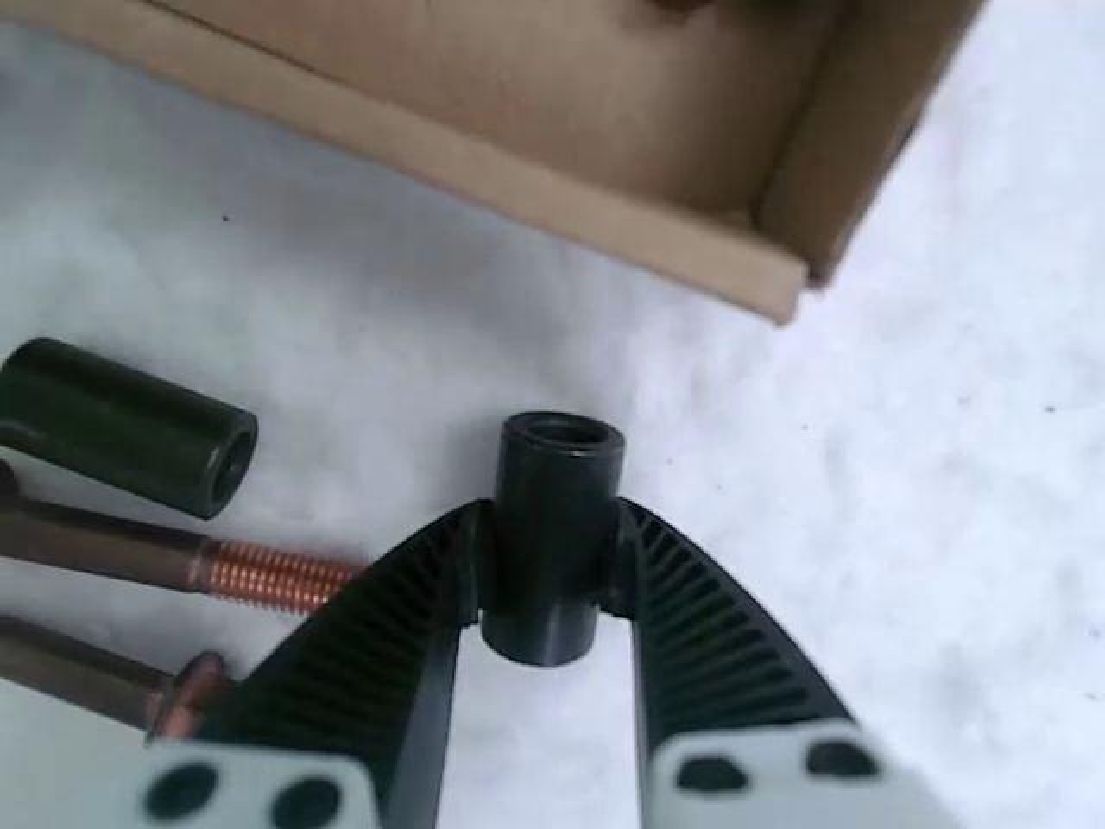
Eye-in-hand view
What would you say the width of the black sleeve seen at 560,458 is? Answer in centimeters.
1.7 cm
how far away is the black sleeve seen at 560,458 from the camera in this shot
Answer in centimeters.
10.9 cm
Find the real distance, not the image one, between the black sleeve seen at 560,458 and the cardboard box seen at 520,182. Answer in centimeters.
4.7 cm
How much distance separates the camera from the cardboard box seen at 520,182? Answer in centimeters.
7.1 cm
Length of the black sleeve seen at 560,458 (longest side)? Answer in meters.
0.038 m
